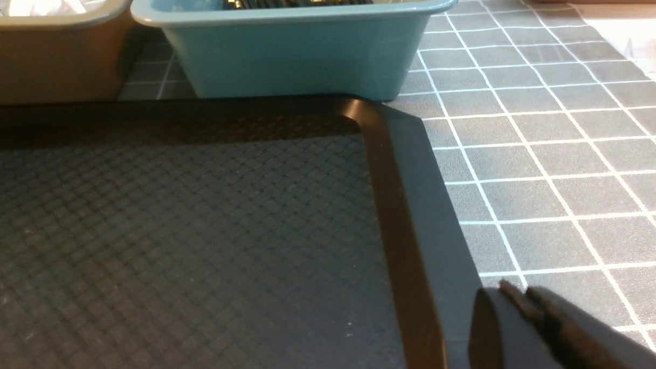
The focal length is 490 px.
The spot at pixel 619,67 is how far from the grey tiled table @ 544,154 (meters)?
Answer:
~0.167 meters
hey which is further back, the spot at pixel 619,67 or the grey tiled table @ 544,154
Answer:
the spot at pixel 619,67
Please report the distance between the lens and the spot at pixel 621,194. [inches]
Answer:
~12.7 inches
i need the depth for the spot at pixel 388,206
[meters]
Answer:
~0.306 meters
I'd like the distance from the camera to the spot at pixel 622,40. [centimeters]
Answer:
~48.9 centimeters
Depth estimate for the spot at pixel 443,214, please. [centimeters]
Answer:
~26.7 centimeters
